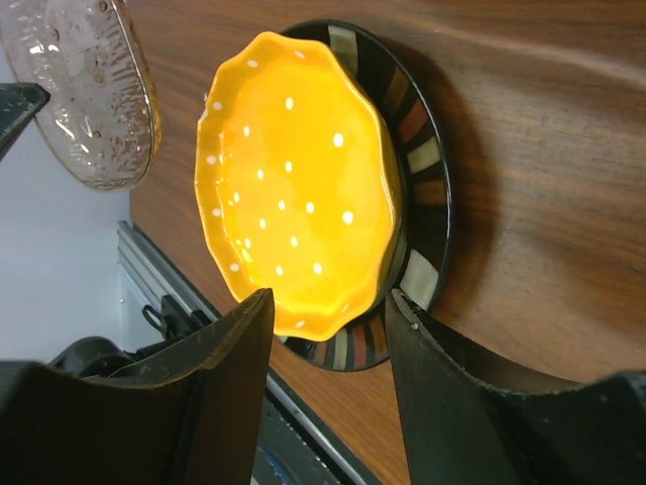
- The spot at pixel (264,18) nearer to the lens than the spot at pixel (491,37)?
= Nope
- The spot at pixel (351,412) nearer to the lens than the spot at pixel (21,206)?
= Yep
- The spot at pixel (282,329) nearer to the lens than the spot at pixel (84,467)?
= Nope
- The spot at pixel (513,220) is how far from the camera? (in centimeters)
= 19.2
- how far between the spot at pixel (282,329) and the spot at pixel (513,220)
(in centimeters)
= 17.2
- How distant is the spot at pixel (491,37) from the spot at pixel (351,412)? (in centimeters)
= 26.0
